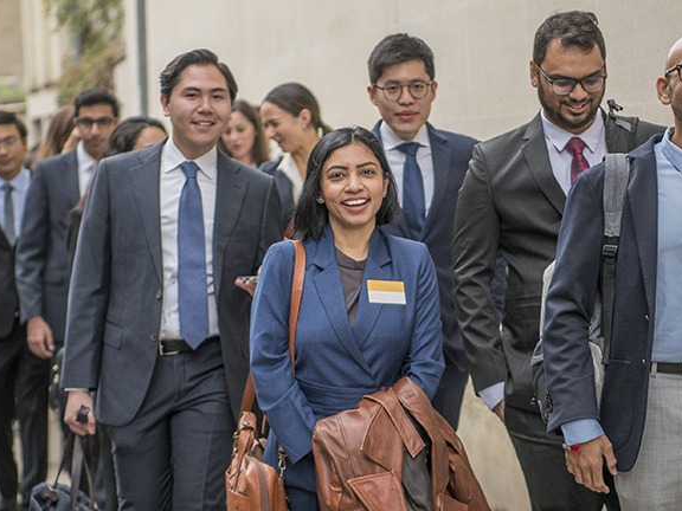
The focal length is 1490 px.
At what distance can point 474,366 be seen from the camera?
5.15 m

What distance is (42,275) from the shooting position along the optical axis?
26.4ft

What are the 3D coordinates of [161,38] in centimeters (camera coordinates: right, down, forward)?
(-217, -263, 1806)

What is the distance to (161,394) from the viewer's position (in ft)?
18.1

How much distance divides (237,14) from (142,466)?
9.53 metres

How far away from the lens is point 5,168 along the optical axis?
9065 millimetres

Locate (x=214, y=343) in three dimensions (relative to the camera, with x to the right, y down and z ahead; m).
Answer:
(-0.47, 0.33, 5.56)

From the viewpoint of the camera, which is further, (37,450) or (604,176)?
(37,450)

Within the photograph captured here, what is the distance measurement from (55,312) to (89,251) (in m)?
2.62

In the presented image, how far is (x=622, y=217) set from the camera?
4.17 m

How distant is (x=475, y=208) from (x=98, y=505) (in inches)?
109

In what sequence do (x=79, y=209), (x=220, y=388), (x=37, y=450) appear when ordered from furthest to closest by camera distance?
(x=37, y=450)
(x=79, y=209)
(x=220, y=388)

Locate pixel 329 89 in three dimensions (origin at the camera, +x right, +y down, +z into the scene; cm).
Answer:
(-9, -127, 1142)

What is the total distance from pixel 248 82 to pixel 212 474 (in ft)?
30.6

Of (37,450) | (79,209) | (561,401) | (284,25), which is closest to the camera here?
(561,401)

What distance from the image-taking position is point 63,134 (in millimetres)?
9347

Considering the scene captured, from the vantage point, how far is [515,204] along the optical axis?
5.04 metres

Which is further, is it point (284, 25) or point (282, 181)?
point (284, 25)

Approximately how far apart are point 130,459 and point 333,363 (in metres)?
1.29

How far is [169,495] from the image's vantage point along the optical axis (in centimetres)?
562

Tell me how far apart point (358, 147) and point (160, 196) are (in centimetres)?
109

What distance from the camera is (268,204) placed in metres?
5.80

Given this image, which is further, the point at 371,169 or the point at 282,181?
the point at 282,181
